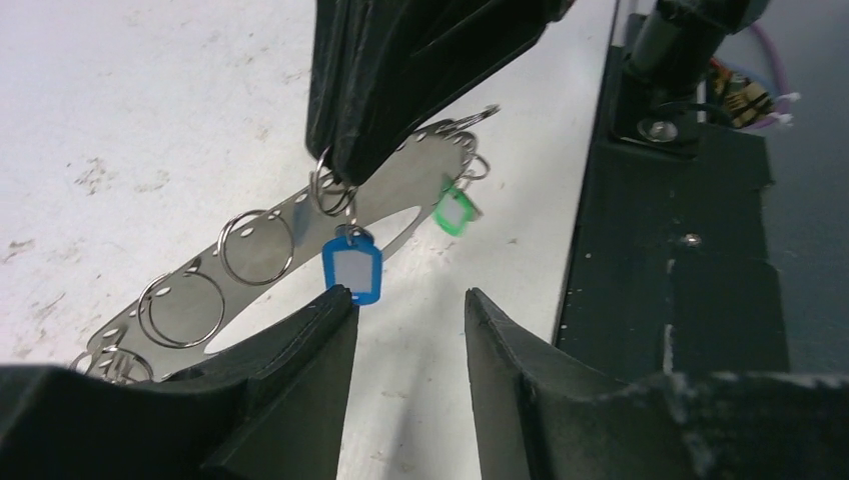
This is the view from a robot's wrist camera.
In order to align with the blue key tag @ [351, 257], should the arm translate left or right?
left
